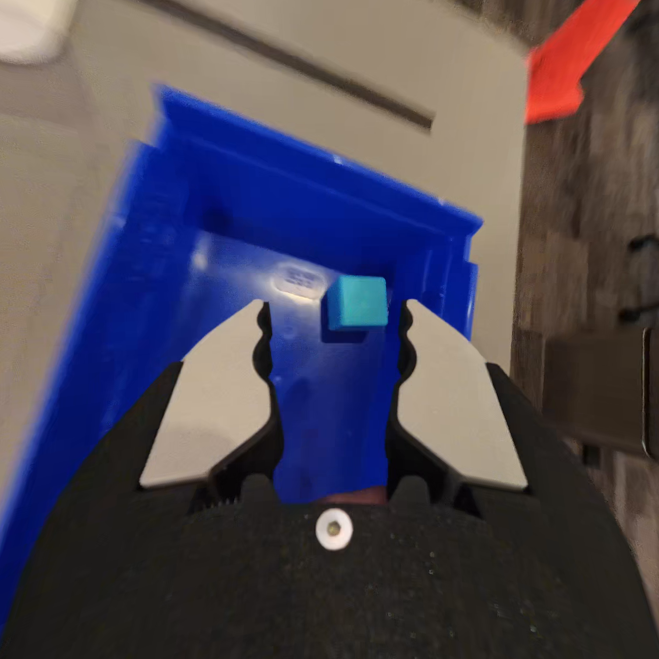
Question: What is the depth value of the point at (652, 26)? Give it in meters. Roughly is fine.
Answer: 1.70 m

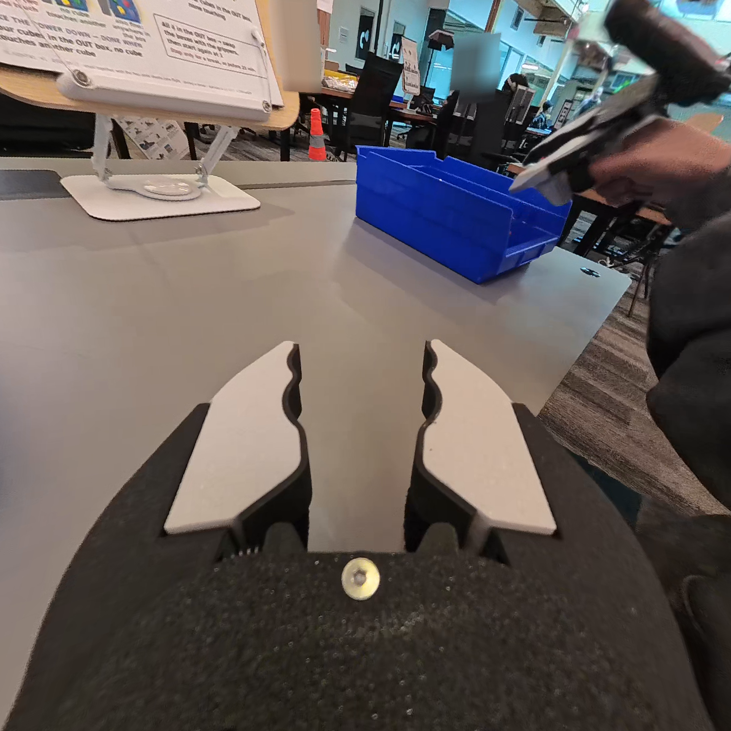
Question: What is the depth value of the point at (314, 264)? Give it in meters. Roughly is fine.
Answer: 0.39 m

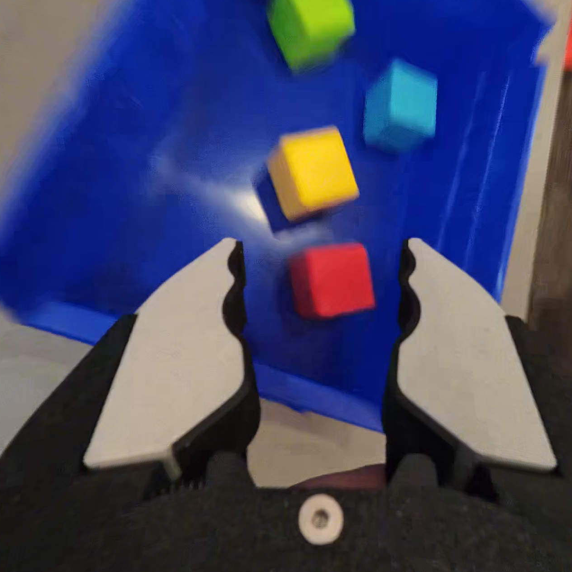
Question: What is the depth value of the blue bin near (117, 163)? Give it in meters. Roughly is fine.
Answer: 0.19 m

